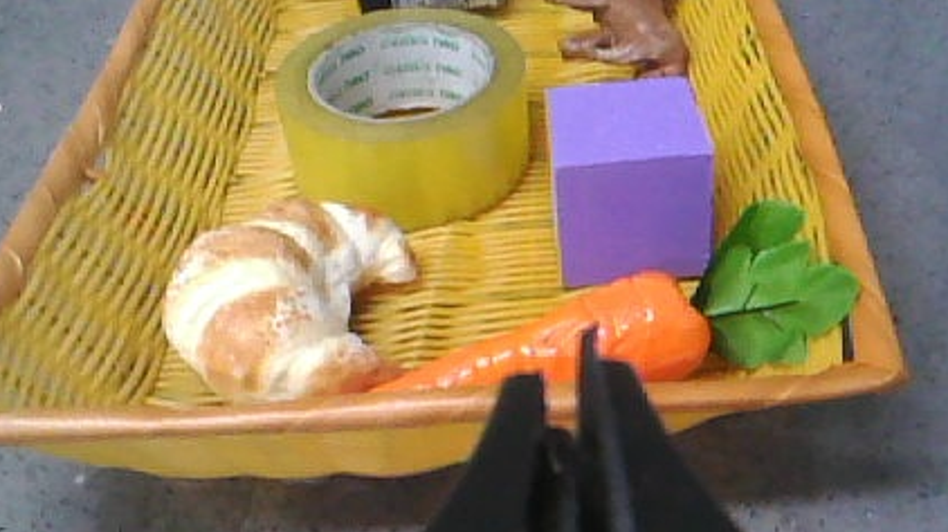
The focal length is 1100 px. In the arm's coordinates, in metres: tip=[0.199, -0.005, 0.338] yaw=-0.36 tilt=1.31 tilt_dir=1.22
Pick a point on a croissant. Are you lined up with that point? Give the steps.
Croissant: pixel (284, 292)
Going straight down, the gripper lands: below the image
Gap right in the image ≈ -0.100 m
Gap up in the image ≈ 0.202 m
Image right, in the arm's axes = (cos(yaw), sin(yaw)) = (cos(-0.36), sin(-0.36)) = (0.936, -0.352)
Image up, in the arm's axes = (-sin(yaw), cos(yaw)) = (0.352, 0.936)
Move = gap right * image right + gap up * image up = -0.100 * (0.936, -0.352) + 0.202 * (0.352, 0.936) = (-0.022, 0.224) m
New position = tip + move = (0.199, -0.005) + (-0.022, 0.224) = (0.177, 0.219) m
Distance to move = sqrt((-0.022)^2 + 0.224^2) = 0.225 m
Lined up (within 0.02 m)? 0.225 >= 0.02, so no
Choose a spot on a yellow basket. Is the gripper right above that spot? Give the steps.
Yellow basket: pixel (64, 268)
Going straight down, the gripper lands: below the image
Gap right in the image ≈ -0.184 m
Gap up in the image ≈ 0.222 m
Image right, in the arm's axes = (cos(yaw), sin(yaw)) = (cos(-0.36), sin(-0.36)) = (0.936, -0.352)
Image up, in the arm's axes = (-sin(yaw), cos(yaw)) = (0.352, 0.936)
Move = gap right * image right + gap up * image up = -0.184 * (0.936, -0.352) + 0.222 * (0.352, 0.936) = (-0.094, 0.273) m
New position = tip + move = (0.199, -0.005) + (-0.094, 0.273) = (0.105, 0.268) m
Distance to move = sqrt((-0.094)^2 + 0.273^2) = 0.289 m
Lined up (within 0.02 m)? 0.289 >= 0.02, so no
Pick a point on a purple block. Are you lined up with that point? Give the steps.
Purple block: pixel (630, 178)
Going straight down, the gripper lands: below the image
Gap right in the image ≈ 0.019 m
Gap up in the image ≈ 0.253 m
Image right, in the arm's axes = (cos(yaw), sin(yaw)) = (cos(-0.36), sin(-0.36)) = (0.936, -0.352)
Image up, in the arm's axes = (-sin(yaw), cos(yaw)) = (0.352, 0.936)
Move = gap right * image right + gap up * image up = 0.019 * (0.936, -0.352) + 0.253 * (0.352, 0.936) = (0.107, 0.230) m
New position = tip + move = (0.199, -0.005) + (0.107, 0.230) = (0.306, 0.225) m
Distance to move = sqrt(0.107^2 + 0.230^2) = 0.254 m
Lined up (within 0.02 m)? 0.254 >= 0.02, so no
